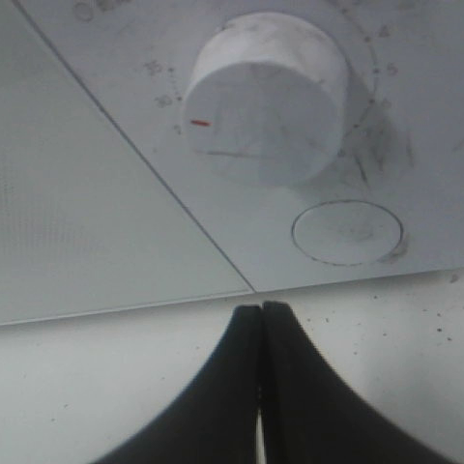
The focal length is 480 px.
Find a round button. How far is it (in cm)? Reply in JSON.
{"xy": [346, 233], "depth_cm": 15.8}
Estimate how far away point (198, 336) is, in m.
0.22
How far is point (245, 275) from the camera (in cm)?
18.7
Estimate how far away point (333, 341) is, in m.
0.19
